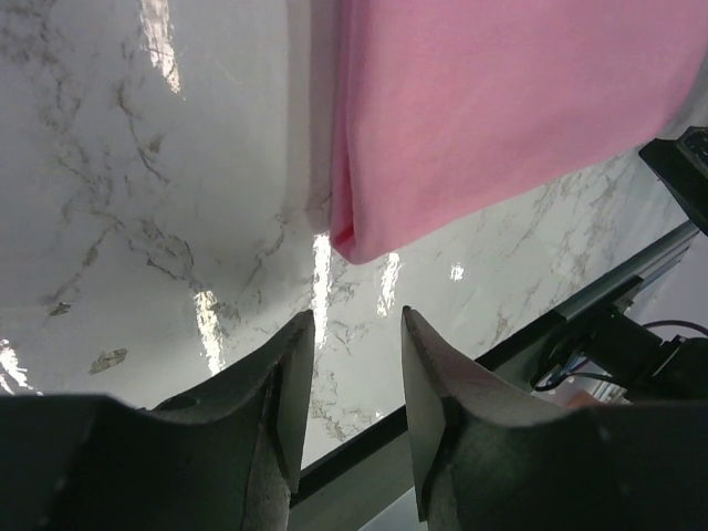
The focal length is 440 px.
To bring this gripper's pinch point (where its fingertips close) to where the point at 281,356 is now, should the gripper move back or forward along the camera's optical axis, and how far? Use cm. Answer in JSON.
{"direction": "back", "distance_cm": 4.6}

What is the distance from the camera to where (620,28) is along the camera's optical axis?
0.175 metres

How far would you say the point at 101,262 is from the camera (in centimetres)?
10.8

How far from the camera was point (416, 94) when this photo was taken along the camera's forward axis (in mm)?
125

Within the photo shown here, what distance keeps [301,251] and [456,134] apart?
0.066 m

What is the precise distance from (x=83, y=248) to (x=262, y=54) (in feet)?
0.209

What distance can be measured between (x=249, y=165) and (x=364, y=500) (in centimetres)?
30.3

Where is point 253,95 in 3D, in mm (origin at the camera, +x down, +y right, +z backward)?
(-43, -27, -109)

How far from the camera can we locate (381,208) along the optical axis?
0.459ft

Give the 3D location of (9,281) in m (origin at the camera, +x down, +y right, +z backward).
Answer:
(0.003, -0.079, -0.097)

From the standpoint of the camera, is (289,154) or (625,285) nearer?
(289,154)

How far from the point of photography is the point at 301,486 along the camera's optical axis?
264 millimetres

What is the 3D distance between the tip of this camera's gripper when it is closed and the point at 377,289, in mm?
45

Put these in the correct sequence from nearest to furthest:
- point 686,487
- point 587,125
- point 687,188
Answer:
point 686,487 < point 587,125 < point 687,188

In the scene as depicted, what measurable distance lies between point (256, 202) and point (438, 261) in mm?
110

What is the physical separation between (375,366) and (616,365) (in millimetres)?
341

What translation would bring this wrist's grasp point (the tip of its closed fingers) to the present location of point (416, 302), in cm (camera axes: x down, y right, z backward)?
(-0.1, 3.0, -7.1)

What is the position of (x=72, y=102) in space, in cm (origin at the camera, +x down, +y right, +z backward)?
(-3.3, -5.8, -8.6)

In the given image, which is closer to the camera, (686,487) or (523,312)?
(686,487)

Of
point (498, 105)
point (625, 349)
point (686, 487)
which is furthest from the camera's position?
point (625, 349)

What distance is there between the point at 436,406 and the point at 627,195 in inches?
13.06

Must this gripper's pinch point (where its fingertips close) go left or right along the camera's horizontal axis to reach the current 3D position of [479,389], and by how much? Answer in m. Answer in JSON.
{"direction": "right", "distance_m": 0.025}

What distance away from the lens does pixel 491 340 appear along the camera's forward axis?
32.5 centimetres

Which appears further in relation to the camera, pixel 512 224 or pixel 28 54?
pixel 512 224

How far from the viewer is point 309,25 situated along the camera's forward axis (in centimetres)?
10.8

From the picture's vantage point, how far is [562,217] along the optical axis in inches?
11.03

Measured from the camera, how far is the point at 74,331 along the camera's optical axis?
0.372 feet
